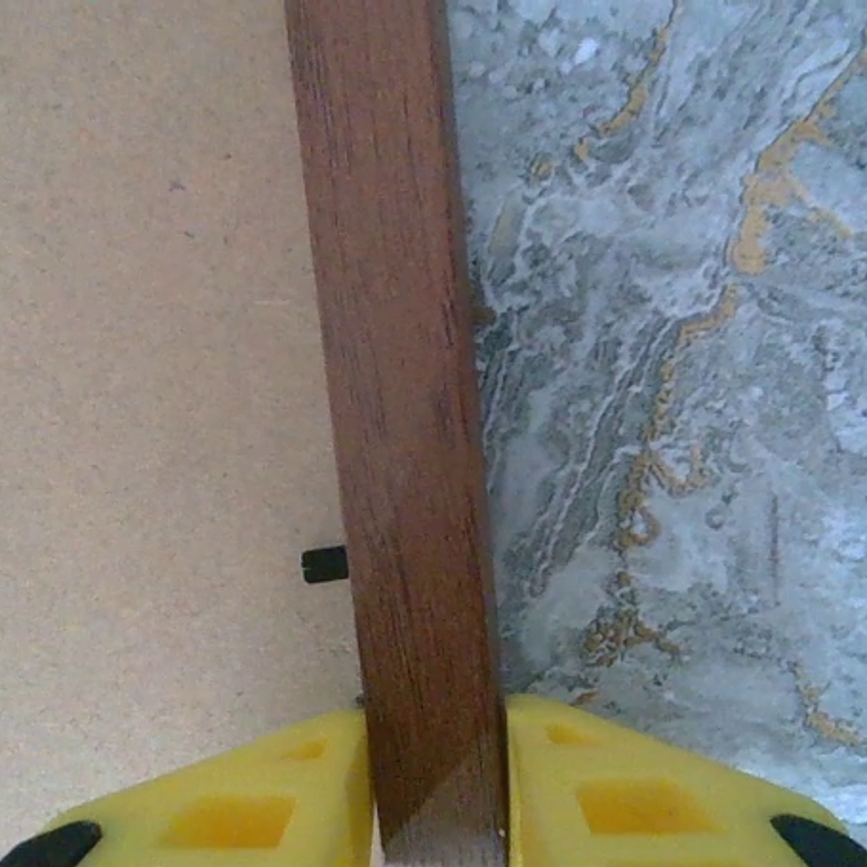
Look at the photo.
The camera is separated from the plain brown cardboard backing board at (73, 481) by 10.5 cm.
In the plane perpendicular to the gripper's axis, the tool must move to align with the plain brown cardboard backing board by 5.1 cm to the left and 2.4 cm up.
